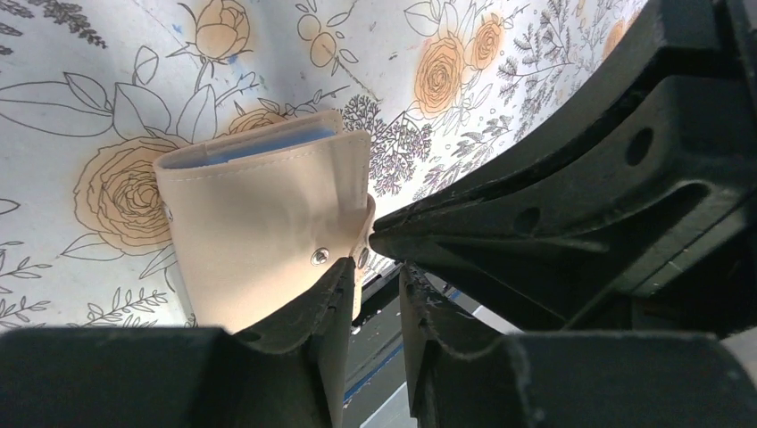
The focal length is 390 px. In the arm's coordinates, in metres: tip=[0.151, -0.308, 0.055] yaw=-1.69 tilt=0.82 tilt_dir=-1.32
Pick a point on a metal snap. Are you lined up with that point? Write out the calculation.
Metal snap: at (319, 258)
Spot straight below the gripper: (332, 237)
Error right in the image ≈ -0.007 m
Error up in the image ≈ -0.008 m
Image right, in the arm's axes = (cos(yaw), sin(yaw)) = (cos(-1.69), sin(-1.69)) = (-0.119, -0.993)
Image up, in the arm's axes = (-sin(yaw), cos(yaw)) = (0.993, -0.119)
Move = error right × image right + error up × image up = -0.007 × (-0.119, -0.993) + (-0.008) × (0.993, -0.119) = (-0.007, 0.008) m
Goal = tip + move = (0.151, -0.308) + (-0.007, 0.008) = (0.144, -0.300) m
Distance to move = √((-0.007)² + 0.008²) = 0.011 m
Lined up (within 0.02 m)? 0.011 < 0.02, so yes
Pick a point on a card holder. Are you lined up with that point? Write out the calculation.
Card holder: at (263, 187)
Spot straight below the gripper: (332, 237)
Error right in the image ≈ -0.026 m
Error up in the image ≈ 0.035 m
Image right, in the arm's axes = (cos(yaw), sin(yaw)) = (cos(-1.69), sin(-1.69)) = (-0.119, -0.993)
Image up, in the arm's axes = (-sin(yaw), cos(yaw)) = (0.993, -0.119)
Move = error right × image right + error up × image up = -0.026 × (-0.119, -0.993) + 0.035 × (0.993, -0.119) = (0.038, 0.022) m
Goal = tip + move = (0.151, -0.308) + (0.038, 0.022) = (0.189, -0.286) m
Distance to move = √(0.038² + 0.022²) = 0.044 m
Lined up (within 0.02 m)? 0.044 ≥ 0.02, so no
